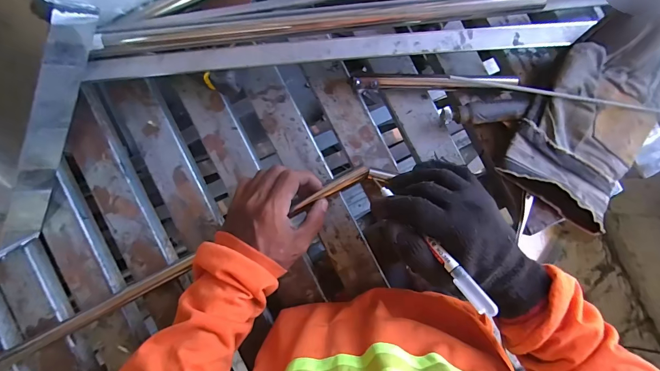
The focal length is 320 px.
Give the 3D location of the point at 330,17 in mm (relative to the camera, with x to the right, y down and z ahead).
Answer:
(1, -208, 395)

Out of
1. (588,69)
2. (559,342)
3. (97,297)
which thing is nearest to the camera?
(559,342)

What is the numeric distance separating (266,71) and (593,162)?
39.7 centimetres

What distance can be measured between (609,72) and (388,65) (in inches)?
9.98

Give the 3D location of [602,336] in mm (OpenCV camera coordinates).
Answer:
(233, 129, 273)

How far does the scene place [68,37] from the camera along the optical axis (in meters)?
0.29

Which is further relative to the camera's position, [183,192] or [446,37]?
[183,192]

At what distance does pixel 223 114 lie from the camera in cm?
40.5

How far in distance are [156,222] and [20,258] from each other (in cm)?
16.4

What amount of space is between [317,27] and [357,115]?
0.391 ft

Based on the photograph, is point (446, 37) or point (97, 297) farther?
point (97, 297)

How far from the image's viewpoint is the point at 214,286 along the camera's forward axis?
32.9cm

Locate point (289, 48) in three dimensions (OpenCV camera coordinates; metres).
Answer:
(-0.045, -0.153, 0.357)

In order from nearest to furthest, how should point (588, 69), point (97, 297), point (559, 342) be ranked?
point (559, 342) → point (588, 69) → point (97, 297)

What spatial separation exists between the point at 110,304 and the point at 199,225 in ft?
0.46

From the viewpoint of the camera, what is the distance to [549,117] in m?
0.35

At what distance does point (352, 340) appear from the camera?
12.04 inches

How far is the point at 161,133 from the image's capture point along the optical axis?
40.7cm

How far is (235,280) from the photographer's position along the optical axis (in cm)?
32.1

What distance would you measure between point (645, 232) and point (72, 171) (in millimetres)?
1505

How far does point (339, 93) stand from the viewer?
1.300ft

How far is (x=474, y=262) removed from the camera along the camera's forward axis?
28.3 cm

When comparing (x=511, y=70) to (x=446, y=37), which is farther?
(x=511, y=70)
